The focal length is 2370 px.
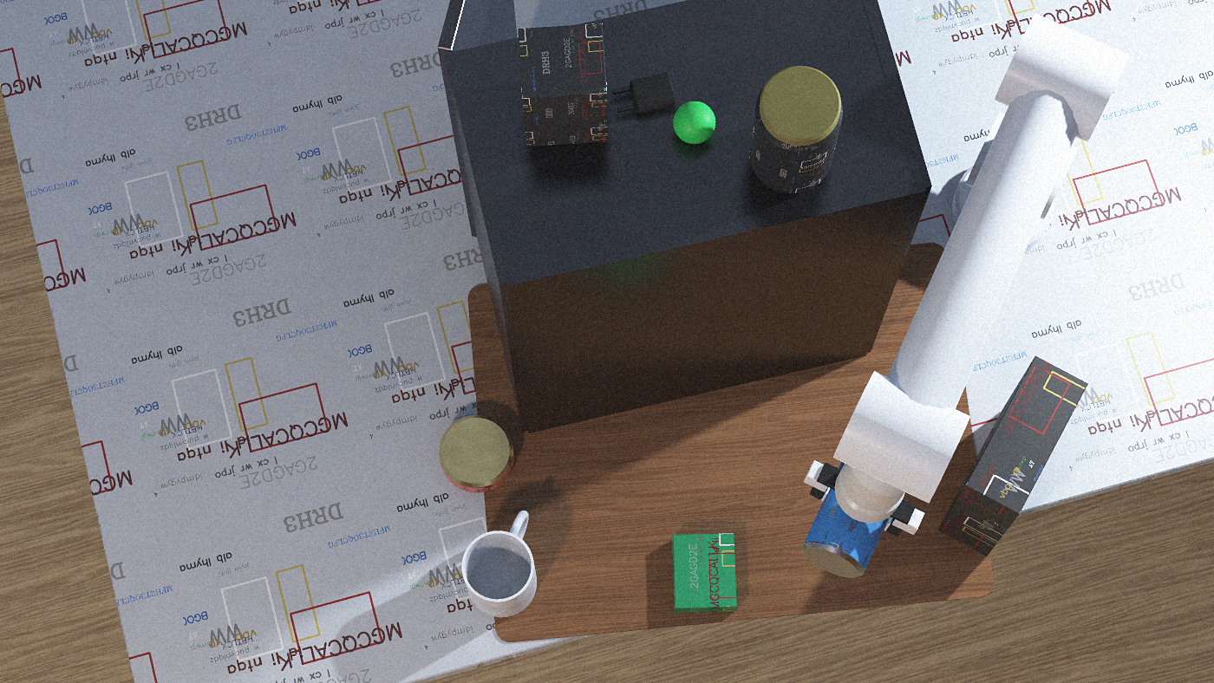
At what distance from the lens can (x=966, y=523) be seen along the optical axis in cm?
261.0

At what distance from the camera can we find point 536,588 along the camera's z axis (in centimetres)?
268.1

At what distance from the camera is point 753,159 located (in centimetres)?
220.2

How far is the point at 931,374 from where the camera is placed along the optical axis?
2.145 metres

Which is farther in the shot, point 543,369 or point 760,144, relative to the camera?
point 543,369

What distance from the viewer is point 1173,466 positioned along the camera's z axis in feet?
8.931

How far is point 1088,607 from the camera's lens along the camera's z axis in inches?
141.03

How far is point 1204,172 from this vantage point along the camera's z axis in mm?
2823

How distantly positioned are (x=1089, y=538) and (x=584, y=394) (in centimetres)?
126.7

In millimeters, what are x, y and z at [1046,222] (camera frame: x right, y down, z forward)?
(514, -139, 2770)

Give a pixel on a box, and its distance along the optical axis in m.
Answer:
(704, 573), 2.658 m

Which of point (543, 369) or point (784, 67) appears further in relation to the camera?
point (543, 369)

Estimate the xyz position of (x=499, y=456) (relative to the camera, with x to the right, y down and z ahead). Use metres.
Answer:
(-0.122, 0.131, 2.690)

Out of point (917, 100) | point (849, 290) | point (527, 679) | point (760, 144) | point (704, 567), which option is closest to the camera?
point (760, 144)

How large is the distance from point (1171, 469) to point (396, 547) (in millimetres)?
893

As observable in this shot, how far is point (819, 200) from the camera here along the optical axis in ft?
7.280

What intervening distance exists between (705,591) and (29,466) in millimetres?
1416

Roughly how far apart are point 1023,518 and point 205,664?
1.453 meters
